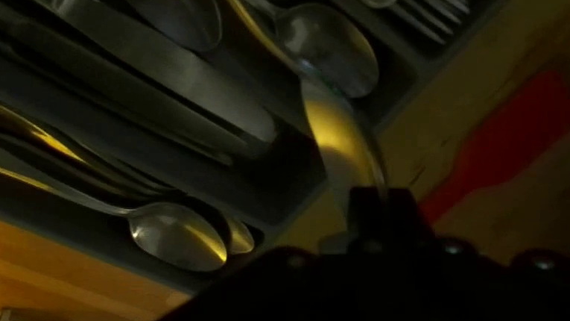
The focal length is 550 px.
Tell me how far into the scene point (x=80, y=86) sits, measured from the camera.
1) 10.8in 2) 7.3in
1
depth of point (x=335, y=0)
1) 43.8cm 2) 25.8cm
2
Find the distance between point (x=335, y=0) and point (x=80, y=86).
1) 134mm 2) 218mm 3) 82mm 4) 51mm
1
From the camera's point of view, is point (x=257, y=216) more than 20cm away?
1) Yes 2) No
1
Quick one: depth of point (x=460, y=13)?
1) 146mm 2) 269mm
2
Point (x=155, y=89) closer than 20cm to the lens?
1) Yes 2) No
2
